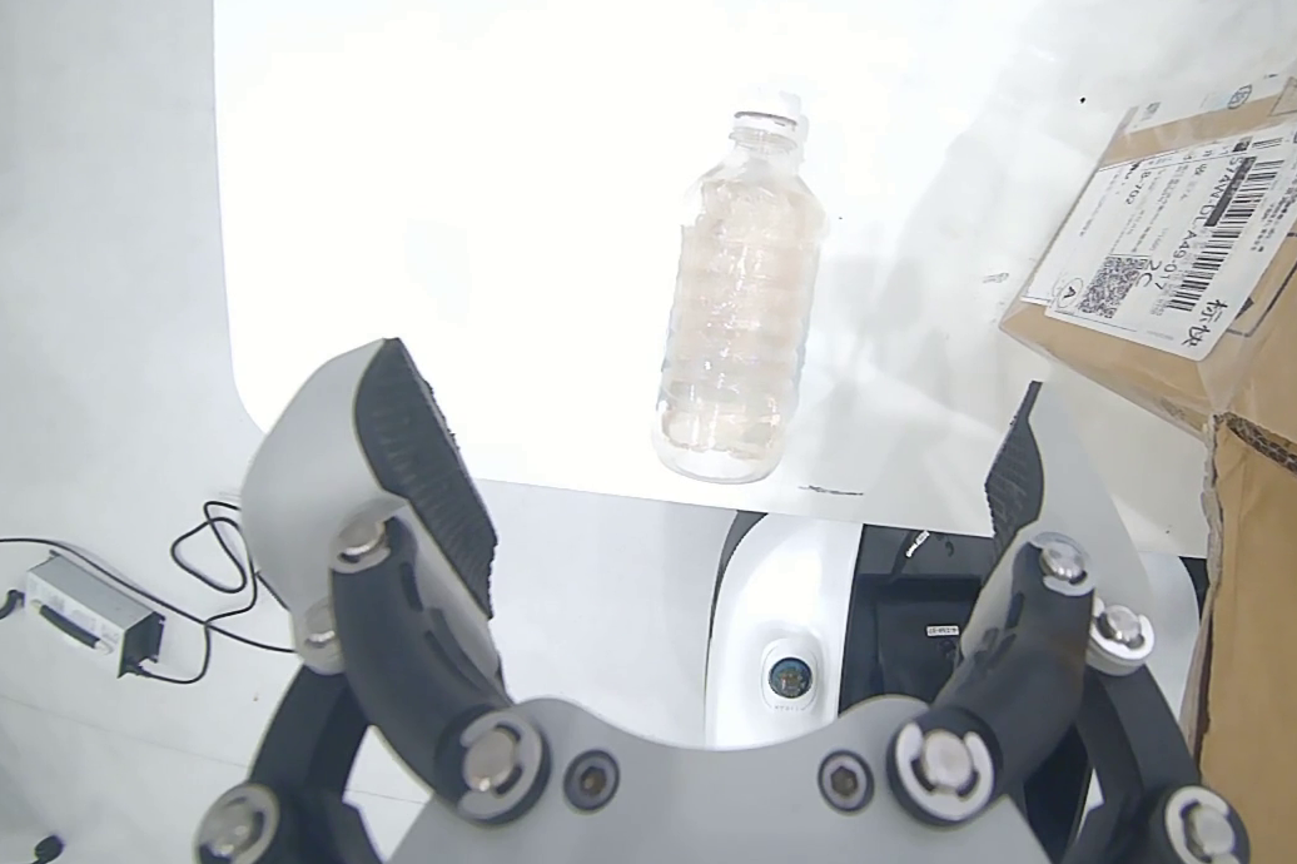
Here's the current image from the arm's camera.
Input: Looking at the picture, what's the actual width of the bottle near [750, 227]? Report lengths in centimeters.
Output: about 6.5 centimeters
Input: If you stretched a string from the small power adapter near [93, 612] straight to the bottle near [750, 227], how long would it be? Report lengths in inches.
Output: about 61.2 inches
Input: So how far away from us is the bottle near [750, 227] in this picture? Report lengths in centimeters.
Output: about 27.0 centimeters
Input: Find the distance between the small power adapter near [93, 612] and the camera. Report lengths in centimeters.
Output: about 105.1 centimeters
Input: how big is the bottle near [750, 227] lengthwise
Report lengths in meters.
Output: about 0.198 meters
